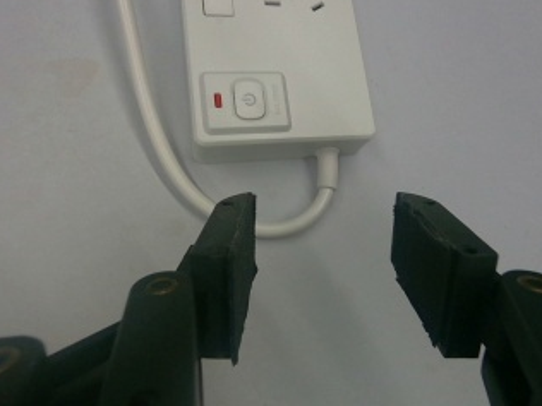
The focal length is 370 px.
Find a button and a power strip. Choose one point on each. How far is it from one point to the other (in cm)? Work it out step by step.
Button: pixel (249, 101), depth ≈ 16.4 cm
Power strip: pixel (280, 95), depth ≈ 16.9 cm
Gap in the image plane ≈ 1.4 cm
Depth gap = 16.9 − 16.4 = 0.5 cm
Straight-line distance = √(gap in the image plane² + depth gap²) = √(1.4² + 0.5²) = 1.5 cm
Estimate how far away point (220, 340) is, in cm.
7.3
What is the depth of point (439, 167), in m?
0.211
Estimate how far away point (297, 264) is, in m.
0.181
